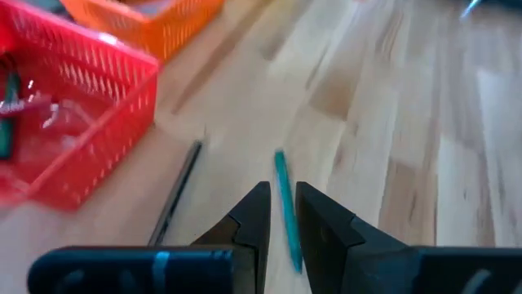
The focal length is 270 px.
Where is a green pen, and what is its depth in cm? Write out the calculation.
Pixel: (285, 207)
Edge pixels: (277, 151), (299, 273)
Size in the image = sqrt((299 - 277)^2 + (273 - 151)^2) = 124 px
Actual size: about 8.8 cm
Depth = focal length * actual size / size in the image = 270 * 8.8 / 124 = 19.2 cm
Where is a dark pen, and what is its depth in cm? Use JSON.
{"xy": [176, 200], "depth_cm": 17.9}
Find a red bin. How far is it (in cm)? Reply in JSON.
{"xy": [73, 122], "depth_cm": 19.8}
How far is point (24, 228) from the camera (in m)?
0.157
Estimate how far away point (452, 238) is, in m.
0.192
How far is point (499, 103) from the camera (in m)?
0.287
